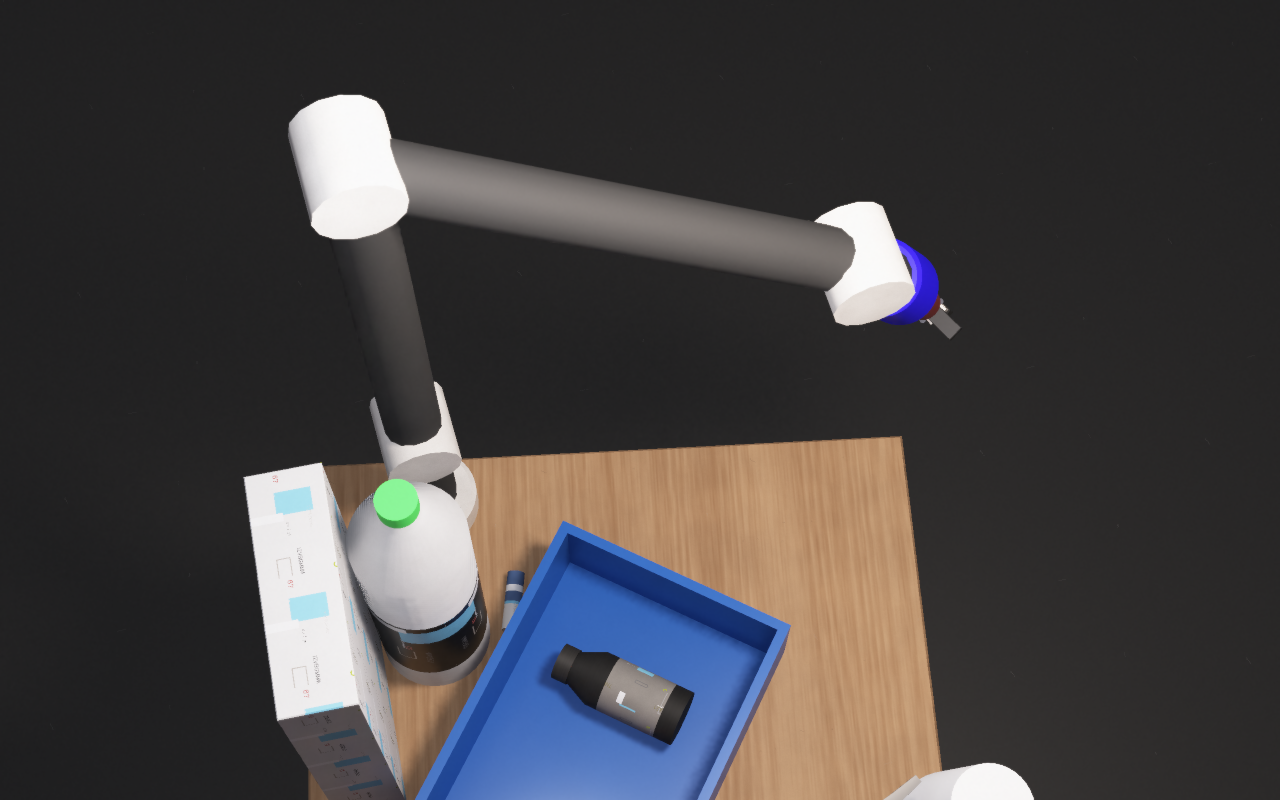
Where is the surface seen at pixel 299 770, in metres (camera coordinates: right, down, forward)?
(-0.383, 0.416, 2.209)

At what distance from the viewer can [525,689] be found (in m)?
1.593

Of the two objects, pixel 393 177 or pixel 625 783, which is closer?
pixel 393 177

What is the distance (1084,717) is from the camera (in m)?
2.239

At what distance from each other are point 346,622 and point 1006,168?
4.805 ft

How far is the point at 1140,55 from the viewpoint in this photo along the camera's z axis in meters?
2.598

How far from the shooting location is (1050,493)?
7.704 feet

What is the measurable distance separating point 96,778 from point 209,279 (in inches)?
24.89

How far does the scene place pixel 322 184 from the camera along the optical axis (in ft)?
3.656

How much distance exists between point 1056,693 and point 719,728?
0.789m

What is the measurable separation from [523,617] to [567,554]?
0.281 feet

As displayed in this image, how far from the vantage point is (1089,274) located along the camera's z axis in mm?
2467

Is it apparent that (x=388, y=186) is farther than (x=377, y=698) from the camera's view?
No

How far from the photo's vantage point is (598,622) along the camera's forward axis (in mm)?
1616

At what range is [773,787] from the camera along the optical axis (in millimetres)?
1565

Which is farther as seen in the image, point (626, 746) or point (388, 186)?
point (626, 746)

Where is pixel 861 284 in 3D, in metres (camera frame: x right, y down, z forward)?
(0.145, -0.076, 1.287)

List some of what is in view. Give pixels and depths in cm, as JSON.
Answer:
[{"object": "bottle", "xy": [624, 691], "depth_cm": 154.7}, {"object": "box", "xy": [321, 638], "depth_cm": 129.3}]
